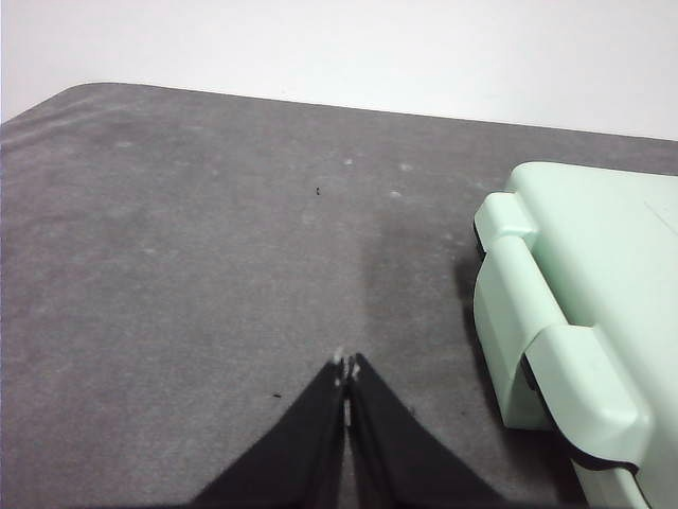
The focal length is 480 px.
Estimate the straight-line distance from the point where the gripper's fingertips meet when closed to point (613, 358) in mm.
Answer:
121

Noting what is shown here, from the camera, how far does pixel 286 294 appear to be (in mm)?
325

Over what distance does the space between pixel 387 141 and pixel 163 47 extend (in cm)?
33.2

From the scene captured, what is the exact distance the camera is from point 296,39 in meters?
0.641

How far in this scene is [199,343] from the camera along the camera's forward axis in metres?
0.281

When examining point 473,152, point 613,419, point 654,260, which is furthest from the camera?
point 473,152

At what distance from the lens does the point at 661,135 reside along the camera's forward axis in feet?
2.332

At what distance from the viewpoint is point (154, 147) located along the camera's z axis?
0.505 meters

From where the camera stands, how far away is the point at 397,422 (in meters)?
0.086

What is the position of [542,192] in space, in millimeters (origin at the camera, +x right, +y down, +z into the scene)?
(120, -38, 295)

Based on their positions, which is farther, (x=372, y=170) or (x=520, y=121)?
(x=520, y=121)

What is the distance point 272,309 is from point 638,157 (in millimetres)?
552

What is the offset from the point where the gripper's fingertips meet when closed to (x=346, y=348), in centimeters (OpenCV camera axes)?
(-0.1, 2.7, 16.6)

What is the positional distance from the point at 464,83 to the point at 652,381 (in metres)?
0.576

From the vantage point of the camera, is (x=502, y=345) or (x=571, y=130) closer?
(x=502, y=345)

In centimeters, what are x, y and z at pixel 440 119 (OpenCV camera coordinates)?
(13.3, -19.3, 68.6)

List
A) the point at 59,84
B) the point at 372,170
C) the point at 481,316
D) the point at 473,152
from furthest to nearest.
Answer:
1. the point at 59,84
2. the point at 473,152
3. the point at 372,170
4. the point at 481,316

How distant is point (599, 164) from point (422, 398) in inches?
18.18

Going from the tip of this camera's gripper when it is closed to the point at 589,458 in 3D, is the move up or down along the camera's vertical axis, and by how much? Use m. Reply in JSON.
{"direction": "down", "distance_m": 0.045}

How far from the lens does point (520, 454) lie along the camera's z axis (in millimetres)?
240

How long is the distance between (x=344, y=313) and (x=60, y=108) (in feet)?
1.578

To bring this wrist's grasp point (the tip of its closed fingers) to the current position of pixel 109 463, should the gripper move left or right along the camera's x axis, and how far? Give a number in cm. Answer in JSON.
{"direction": "left", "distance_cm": 10.7}

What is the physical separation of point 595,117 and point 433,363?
575 mm

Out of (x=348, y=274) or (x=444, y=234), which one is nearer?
(x=348, y=274)

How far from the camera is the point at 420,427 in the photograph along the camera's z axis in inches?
3.33

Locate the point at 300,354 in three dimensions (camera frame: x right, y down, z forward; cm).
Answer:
(-2.7, 5.8, 28.1)

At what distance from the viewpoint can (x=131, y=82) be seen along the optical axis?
675mm
